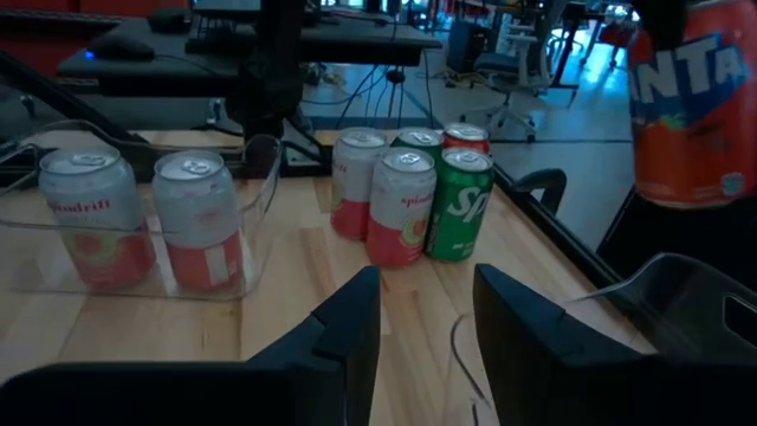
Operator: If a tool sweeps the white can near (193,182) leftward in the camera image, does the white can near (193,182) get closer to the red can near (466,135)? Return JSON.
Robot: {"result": "no"}
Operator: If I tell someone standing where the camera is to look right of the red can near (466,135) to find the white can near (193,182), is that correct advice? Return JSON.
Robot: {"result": "no"}
